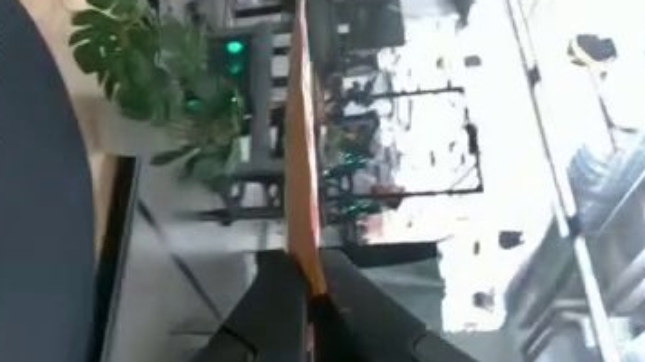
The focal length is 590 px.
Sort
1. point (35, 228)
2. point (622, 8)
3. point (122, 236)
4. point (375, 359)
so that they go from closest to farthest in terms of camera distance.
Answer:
1. point (375, 359)
2. point (35, 228)
3. point (122, 236)
4. point (622, 8)

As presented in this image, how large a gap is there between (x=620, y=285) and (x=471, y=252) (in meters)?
0.783

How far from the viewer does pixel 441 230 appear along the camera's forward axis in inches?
136.27

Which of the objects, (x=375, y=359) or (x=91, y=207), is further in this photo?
(x=91, y=207)

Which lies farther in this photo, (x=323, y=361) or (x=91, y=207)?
(x=91, y=207)

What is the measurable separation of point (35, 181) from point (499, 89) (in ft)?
10.788

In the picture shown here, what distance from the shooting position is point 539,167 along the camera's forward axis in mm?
3468

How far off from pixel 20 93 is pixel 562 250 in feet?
11.376

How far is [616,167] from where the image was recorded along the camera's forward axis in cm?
345.3

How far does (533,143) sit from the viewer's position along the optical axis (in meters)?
3.464

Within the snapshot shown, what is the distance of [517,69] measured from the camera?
345.9 centimetres

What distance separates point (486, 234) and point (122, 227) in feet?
10.324

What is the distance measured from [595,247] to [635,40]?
1126 millimetres

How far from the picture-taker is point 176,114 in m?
0.531

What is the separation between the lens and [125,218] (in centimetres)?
58.8

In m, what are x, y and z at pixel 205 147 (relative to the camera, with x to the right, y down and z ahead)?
(-0.114, -0.032, 0.561)

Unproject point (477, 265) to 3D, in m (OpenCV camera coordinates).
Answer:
(0.862, 0.478, 3.501)

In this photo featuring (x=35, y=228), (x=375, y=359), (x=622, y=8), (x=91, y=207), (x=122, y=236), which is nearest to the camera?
(x=375, y=359)

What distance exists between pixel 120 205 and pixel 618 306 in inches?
134.99

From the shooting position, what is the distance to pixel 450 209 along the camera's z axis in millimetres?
3452

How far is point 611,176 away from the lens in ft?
11.363

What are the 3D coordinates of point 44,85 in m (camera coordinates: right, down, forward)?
(-0.221, -0.076, 0.443)

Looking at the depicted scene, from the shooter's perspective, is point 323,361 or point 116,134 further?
point 116,134
